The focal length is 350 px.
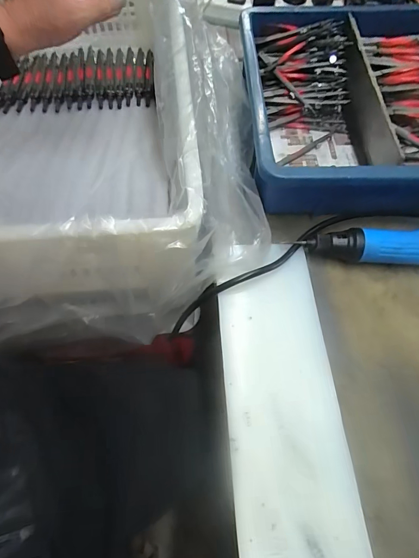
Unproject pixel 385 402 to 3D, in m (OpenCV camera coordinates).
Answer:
(0.151, 0.108, 0.312)

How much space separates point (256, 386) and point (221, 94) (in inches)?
14.56

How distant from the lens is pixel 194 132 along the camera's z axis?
31.5 cm

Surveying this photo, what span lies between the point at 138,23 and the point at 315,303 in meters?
0.518

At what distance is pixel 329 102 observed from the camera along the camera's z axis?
1.499 ft

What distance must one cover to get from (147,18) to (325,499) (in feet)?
2.156

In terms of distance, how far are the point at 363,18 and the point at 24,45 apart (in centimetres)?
40.8

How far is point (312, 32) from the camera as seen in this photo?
0.448 metres

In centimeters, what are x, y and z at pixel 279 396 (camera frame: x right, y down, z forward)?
(5.8, 10.1, 30.4)

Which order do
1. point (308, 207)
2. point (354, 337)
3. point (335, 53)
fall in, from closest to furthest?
1. point (354, 337)
2. point (308, 207)
3. point (335, 53)

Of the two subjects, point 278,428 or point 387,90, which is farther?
point 387,90

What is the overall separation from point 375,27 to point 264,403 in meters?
0.490

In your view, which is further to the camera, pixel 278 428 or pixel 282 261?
pixel 282 261

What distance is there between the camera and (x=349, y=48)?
0.444 m

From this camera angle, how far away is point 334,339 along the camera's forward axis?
0.334 m

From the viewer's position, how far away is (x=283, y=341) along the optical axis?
1.077 ft

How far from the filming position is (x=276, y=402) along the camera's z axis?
302mm

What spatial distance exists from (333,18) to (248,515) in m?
0.554

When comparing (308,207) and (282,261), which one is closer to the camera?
(282,261)

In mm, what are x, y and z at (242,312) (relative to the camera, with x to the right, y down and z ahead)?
(29, 32, 335)

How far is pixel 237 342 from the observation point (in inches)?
12.77

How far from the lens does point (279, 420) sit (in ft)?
0.967

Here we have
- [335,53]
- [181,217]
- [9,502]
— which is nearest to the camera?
[9,502]
